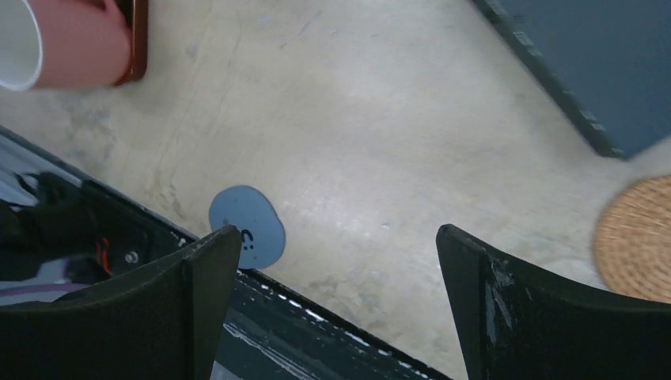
measured depth of the spot at pixel (39, 200) - 446 mm
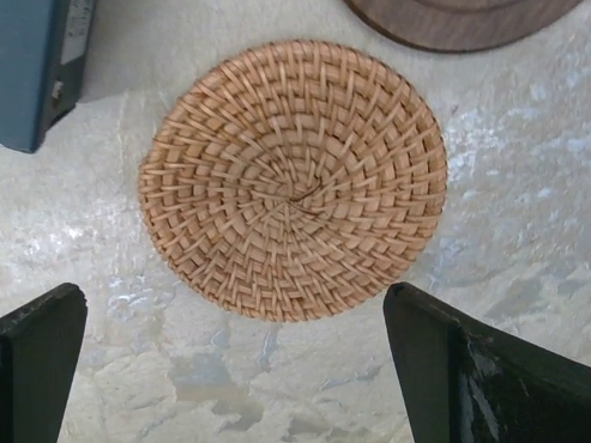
measured depth of the spot at pixel (253, 375) - 212 mm
